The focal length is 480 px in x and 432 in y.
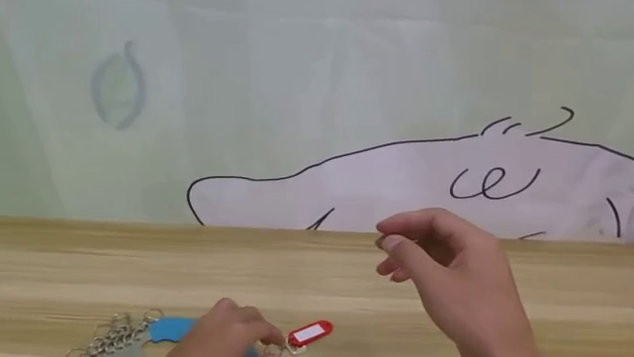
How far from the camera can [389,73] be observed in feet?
1.839

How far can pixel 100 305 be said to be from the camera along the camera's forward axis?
539 mm

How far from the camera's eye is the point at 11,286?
1.794 ft

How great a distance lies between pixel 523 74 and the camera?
1.909 ft

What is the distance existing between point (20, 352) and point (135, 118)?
12.42 inches

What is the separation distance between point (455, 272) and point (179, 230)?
44.3 centimetres

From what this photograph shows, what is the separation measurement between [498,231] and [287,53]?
41.9cm

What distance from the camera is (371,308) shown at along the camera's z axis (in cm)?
58.6

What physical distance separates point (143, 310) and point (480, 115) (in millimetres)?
477

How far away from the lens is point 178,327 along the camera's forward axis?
20.87 inches

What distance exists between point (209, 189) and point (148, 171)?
0.279 feet

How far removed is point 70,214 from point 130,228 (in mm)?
87

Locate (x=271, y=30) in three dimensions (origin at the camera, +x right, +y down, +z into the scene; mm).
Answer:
(-50, -175, 523)

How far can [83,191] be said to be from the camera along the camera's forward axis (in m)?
0.628

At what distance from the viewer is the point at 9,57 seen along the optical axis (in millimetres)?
512

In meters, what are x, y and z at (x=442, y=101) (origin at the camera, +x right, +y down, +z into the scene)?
(0.145, -0.099, 0.587)

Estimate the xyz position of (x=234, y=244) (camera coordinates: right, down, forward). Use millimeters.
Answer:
(-114, 100, 651)

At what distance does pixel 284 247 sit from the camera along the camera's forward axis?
657mm
